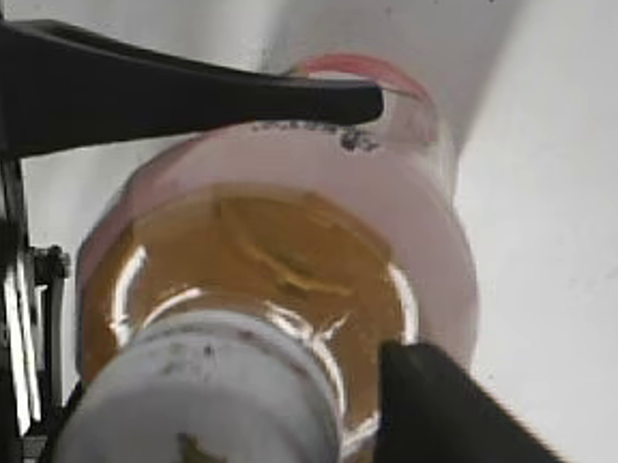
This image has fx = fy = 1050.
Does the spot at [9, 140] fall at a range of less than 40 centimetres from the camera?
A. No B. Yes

B. Yes

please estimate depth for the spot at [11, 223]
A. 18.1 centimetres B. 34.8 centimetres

A. 18.1 centimetres

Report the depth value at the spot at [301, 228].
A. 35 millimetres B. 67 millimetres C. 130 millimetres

C. 130 millimetres

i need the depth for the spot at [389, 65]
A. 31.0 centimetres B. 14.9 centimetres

A. 31.0 centimetres

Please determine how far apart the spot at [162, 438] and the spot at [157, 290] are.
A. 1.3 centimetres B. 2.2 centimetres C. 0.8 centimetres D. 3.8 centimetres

D. 3.8 centimetres

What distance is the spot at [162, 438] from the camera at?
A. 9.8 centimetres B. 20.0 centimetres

A. 9.8 centimetres

